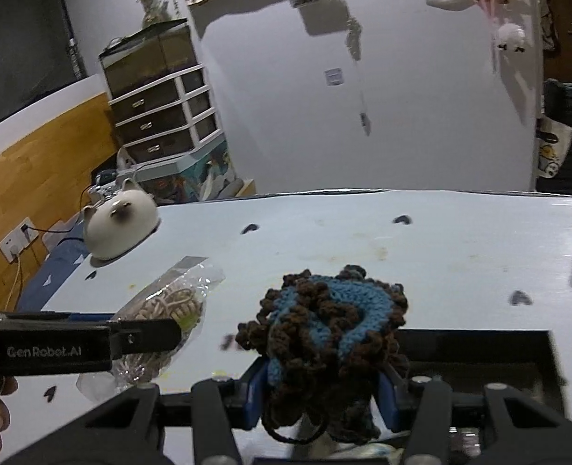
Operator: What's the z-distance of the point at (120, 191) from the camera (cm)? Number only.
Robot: 69.1
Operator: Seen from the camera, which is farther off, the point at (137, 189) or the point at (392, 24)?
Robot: point at (392, 24)
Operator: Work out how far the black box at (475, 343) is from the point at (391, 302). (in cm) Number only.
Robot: 18.8
